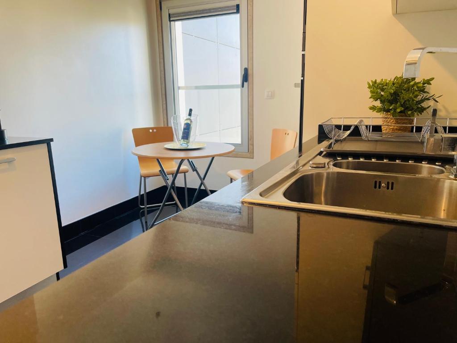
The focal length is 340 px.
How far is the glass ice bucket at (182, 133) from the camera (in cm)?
294.9
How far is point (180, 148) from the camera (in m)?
2.883
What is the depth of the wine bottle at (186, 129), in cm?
289.5
